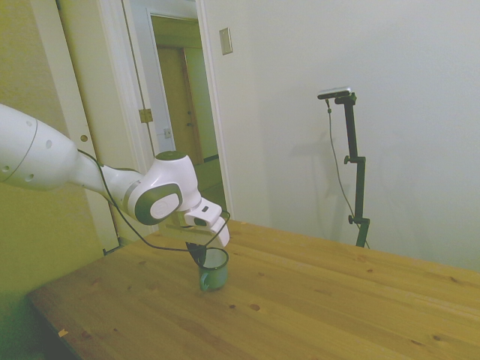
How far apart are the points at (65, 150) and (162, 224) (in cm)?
36.9
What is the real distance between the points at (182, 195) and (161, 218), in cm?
7.2
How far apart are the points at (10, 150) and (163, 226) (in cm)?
43.2
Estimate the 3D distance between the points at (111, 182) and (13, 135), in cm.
26.0
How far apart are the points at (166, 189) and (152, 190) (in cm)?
3.0
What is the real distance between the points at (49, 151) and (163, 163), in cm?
22.9
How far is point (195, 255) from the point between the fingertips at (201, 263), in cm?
4.3
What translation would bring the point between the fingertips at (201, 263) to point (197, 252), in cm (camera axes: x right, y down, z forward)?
-0.5, -4.1, -3.9
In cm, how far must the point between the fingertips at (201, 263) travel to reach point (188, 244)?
8.0
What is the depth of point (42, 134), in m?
0.437
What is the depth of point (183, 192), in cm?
67.0
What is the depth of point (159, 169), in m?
0.633
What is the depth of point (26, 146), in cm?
42.0
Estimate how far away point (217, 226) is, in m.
0.713
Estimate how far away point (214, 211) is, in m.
0.716
